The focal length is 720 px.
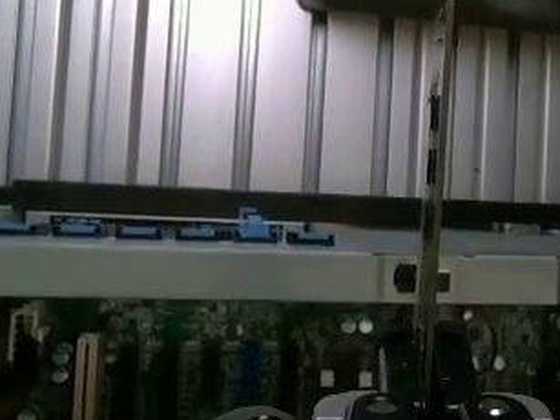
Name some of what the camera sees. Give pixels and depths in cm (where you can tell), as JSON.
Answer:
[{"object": "case wall", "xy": [327, 251], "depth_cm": 24.4}, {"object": "ram", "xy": [438, 139]}]

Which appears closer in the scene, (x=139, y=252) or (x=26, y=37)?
(x=139, y=252)

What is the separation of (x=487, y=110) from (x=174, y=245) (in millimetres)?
245

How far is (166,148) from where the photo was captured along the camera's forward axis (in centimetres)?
39.8

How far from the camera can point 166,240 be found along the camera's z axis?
0.824 feet

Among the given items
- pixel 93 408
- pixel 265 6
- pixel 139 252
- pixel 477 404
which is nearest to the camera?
pixel 477 404

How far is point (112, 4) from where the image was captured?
1.289 ft

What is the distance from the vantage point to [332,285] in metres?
0.241

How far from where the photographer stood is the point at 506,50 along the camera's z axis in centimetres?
41.5

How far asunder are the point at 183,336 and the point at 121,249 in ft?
0.536

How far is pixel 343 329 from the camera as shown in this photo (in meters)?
0.390

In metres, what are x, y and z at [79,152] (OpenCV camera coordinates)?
(-0.105, -0.031, 0.393)

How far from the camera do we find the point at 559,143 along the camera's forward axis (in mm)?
419

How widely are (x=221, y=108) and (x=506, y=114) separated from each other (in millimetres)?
168

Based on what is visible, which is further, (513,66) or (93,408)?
(513,66)

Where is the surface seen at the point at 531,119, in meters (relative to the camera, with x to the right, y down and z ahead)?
(0.152, -0.054, 0.417)

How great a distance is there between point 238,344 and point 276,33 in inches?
6.74

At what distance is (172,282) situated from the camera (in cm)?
23.7
